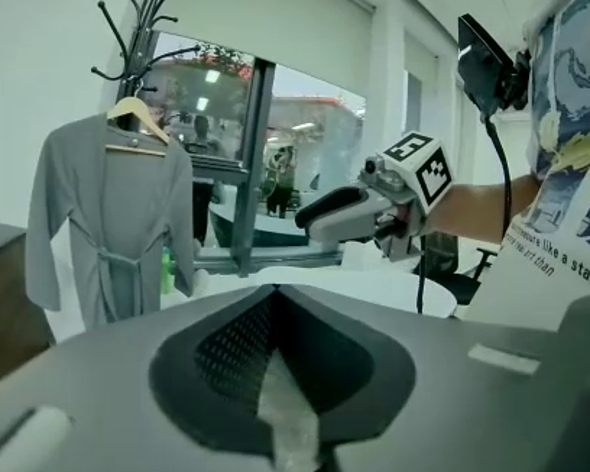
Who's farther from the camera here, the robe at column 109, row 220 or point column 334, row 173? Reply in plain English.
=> My answer is point column 334, row 173.
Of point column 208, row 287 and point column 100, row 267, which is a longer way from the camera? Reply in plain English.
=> Point column 208, row 287 is further away.
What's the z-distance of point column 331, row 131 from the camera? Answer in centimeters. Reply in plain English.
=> It's about 140.9 cm away.
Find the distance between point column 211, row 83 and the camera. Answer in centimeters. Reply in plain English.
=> It's 95.1 cm away.
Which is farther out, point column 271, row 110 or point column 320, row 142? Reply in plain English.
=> Point column 320, row 142 sits farther back.
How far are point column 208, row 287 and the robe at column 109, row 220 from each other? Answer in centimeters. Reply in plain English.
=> Best guess: 71.4 cm.
